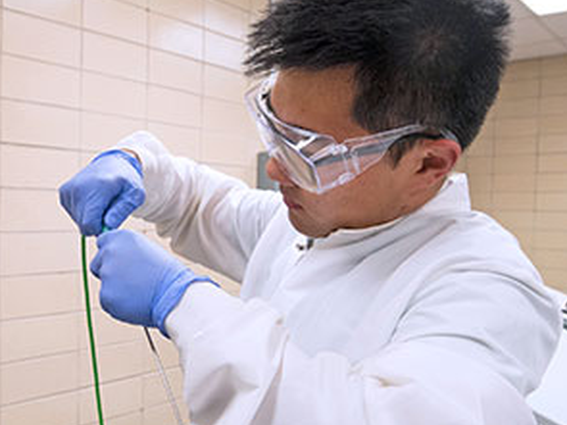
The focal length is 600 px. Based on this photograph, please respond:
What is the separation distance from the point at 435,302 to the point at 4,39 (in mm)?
1671

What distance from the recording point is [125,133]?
2277 mm

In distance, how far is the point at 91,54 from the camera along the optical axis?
84.0 inches

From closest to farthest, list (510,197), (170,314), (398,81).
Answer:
(170,314)
(398,81)
(510,197)

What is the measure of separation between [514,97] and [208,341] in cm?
468

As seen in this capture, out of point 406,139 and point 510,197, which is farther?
point 510,197

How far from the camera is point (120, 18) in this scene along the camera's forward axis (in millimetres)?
2241

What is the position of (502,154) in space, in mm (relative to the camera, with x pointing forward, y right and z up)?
(4887, 1610, 420)

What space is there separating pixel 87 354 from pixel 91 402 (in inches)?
7.6

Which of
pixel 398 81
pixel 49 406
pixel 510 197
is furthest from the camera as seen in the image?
pixel 510 197

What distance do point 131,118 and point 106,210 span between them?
139 cm

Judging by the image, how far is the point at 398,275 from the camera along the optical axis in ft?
2.89

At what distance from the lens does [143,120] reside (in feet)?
7.69

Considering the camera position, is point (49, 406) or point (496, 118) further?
point (496, 118)

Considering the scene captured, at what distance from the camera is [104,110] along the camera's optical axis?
218cm

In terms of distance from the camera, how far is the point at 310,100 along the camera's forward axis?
839mm

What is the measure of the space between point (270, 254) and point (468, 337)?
568 millimetres

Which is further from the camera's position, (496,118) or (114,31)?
(496,118)

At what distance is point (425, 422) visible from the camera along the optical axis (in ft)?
1.95

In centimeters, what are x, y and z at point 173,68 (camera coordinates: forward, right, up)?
(249, -46, 60)

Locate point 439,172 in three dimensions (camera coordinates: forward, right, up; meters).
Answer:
(0.92, 0.22, 0.06)

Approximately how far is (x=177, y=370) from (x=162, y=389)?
0.52ft

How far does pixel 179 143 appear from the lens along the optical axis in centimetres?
253
